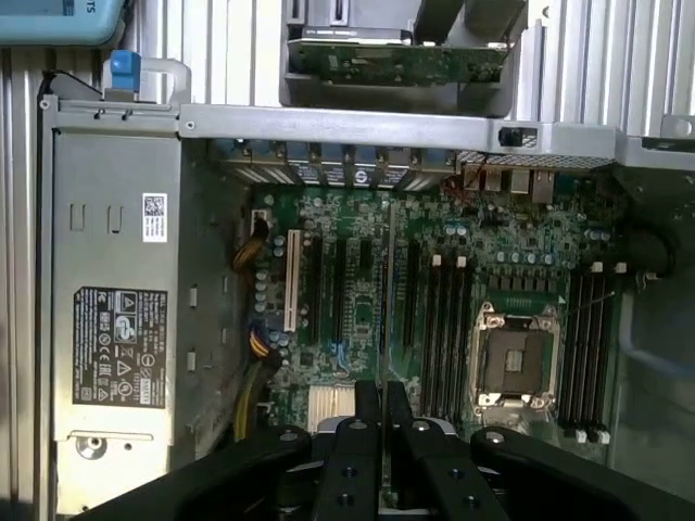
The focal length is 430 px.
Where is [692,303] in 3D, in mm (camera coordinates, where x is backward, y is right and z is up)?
(-305, 250, -27)

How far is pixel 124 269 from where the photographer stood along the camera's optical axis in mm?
224

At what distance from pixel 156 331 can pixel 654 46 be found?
18.53 inches

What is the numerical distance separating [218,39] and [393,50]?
0.569ft

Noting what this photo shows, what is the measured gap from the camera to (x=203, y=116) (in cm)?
21.5

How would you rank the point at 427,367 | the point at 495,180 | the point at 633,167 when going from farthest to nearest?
the point at 427,367 → the point at 495,180 → the point at 633,167

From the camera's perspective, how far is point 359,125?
0.215 m

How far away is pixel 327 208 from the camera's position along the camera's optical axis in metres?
0.368

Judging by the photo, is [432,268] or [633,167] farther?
[432,268]

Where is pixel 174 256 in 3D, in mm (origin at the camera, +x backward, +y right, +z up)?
(-225, -91, 5)

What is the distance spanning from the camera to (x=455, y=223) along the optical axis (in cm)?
36.8

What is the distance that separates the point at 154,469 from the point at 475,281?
27.5 cm

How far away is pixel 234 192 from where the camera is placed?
12.67 inches

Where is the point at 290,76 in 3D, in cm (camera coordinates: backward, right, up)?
(-33.9, -4.5, 15.1)

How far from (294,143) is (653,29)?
1.194 ft

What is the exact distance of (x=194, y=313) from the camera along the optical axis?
25.7cm

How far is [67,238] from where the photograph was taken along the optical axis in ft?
0.728

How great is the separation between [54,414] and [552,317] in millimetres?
369

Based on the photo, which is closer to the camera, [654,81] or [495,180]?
[495,180]

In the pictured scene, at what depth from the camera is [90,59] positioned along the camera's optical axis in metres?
0.378

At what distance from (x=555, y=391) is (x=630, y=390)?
0.059 m

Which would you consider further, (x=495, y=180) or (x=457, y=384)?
(x=457, y=384)

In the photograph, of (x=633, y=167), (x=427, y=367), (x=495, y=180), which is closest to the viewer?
(x=633, y=167)
